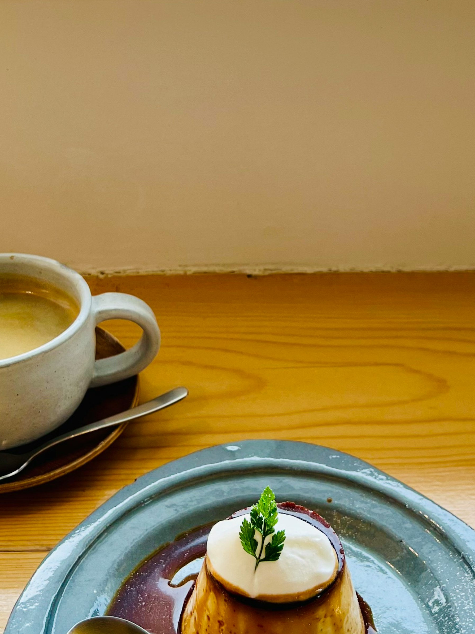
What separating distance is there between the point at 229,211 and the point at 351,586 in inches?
16.7

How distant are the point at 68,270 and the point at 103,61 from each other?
205mm

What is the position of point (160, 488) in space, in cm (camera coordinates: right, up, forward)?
(-5, -11, 65)

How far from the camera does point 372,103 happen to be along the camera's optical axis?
0.85m

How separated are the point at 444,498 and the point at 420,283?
10.6 inches

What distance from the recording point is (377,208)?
90 centimetres

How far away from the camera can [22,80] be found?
0.83 meters

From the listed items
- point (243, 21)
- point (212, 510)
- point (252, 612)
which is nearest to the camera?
point (252, 612)

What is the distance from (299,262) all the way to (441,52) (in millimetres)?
226

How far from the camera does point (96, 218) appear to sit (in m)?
0.90

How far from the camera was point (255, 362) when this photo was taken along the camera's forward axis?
2.66 ft

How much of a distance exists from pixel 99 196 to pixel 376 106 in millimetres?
253

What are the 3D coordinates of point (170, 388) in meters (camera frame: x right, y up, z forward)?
(-0.05, -0.05, 0.78)

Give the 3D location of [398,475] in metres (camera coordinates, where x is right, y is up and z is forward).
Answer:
(0.11, -0.11, 0.71)

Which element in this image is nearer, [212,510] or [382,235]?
[212,510]

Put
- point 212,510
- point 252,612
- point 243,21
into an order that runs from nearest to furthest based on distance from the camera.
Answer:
point 252,612 → point 212,510 → point 243,21

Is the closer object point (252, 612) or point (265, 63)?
point (252, 612)

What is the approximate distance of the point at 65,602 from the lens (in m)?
0.58

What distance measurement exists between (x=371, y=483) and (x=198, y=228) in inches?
13.5

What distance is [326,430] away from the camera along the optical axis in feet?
2.44

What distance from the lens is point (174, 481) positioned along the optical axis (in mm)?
650

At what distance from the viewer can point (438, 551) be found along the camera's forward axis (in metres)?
0.60

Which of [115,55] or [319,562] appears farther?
[115,55]
